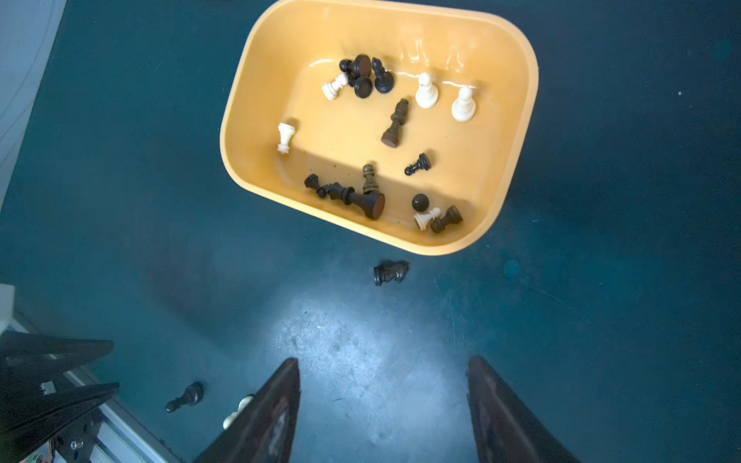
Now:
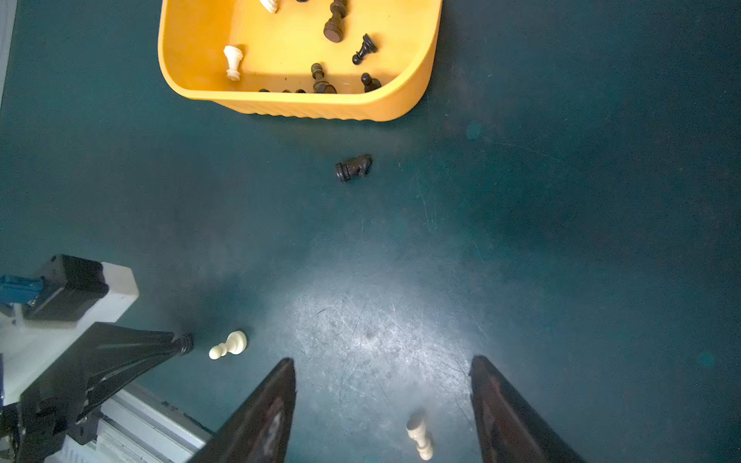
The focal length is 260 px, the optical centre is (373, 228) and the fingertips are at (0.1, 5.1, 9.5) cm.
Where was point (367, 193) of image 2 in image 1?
[399, 299]
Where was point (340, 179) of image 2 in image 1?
[376, 283]
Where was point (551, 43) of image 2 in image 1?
[598, 206]
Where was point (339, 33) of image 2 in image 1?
[396, 142]
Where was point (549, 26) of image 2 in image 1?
[598, 190]
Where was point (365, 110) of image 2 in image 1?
[416, 247]
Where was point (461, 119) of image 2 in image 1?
[500, 254]
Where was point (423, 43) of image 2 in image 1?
[489, 214]
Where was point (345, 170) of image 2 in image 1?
[382, 276]
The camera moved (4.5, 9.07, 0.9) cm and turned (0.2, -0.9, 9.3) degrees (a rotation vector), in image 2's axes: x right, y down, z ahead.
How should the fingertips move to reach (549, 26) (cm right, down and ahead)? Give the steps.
Match in image 1: (598, 190)
Lens distortion: small, but non-square pixels can throw off triangulation
Depth by eye ~ 20.5 cm
Right of the camera ~ 13.9 cm
Down from the camera ~ -14.9 cm
From the fingertips = (right, down, depth) - fingertips = (13.9, -14.9, 20.5) - (0.1, 5.1, 9.5) = (13.8, -20.0, 11.0) cm
Between the fingers? no
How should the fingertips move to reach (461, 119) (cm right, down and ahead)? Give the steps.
Match in image 1: (500, 254)
Lens distortion: small, but non-square pixels can throw off triangulation
Depth by eye ~ 22.2 cm
Right of the camera ~ 7.4 cm
Down from the camera ~ -8.7 cm
From the fingertips = (right, down, depth) - fingertips = (7.4, -8.7, 22.2) - (0.1, 5.1, 9.5) = (7.3, -13.8, 12.7) cm
Between the fingers? no
